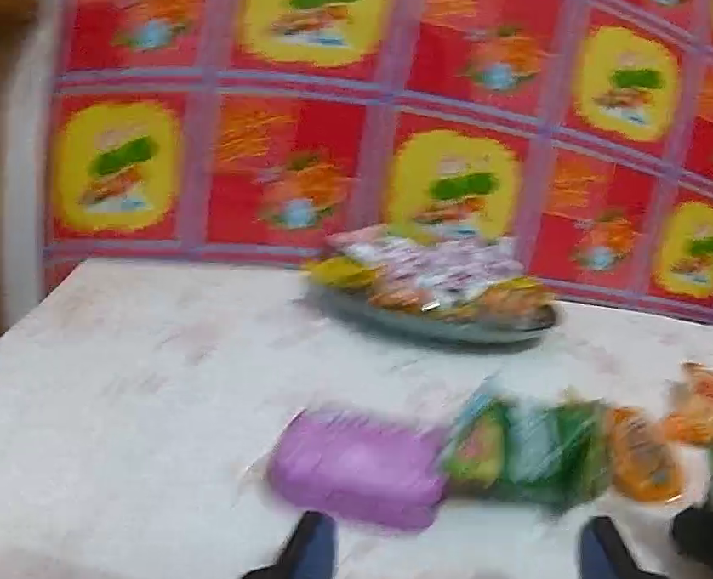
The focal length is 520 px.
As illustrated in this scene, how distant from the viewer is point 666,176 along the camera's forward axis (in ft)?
1.499

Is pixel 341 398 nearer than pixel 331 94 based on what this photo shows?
Yes

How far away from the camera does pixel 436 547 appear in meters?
0.141

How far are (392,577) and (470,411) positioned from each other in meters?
0.071

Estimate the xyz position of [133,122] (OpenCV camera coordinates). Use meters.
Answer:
(-0.190, -0.145, 0.395)

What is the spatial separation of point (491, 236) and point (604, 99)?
175mm

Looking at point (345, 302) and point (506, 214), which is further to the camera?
point (506, 214)

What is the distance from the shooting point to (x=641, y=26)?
0.405 meters

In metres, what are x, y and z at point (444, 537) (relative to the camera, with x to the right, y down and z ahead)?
(0.026, 0.077, 0.146)

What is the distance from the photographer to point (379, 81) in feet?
1.344

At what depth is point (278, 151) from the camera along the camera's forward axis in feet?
1.378

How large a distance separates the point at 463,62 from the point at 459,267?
181mm

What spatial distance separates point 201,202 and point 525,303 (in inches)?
10.75

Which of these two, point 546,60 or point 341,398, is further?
point 546,60

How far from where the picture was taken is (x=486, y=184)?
0.447m

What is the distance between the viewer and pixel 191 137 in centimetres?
40.7

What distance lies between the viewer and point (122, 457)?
16.5 cm
